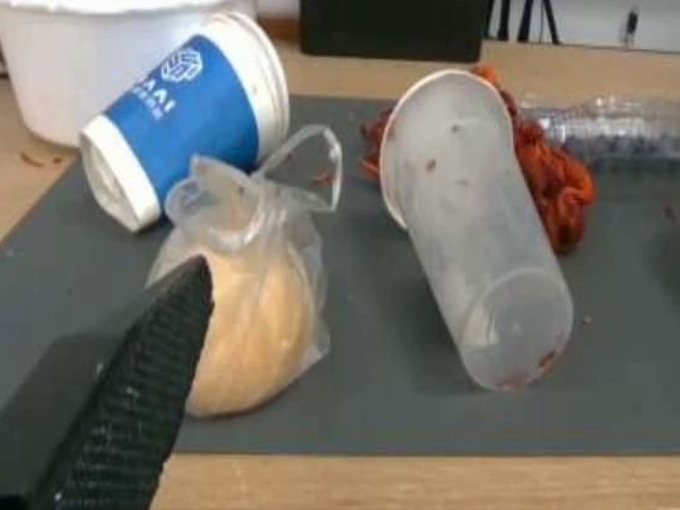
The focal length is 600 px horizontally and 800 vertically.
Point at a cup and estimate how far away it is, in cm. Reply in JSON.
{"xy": [469, 246], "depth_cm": 28.6}
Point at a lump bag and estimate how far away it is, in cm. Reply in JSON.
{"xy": [241, 309], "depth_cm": 25.8}
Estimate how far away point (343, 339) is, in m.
0.316
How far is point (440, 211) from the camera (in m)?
0.309
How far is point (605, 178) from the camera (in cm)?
50.1
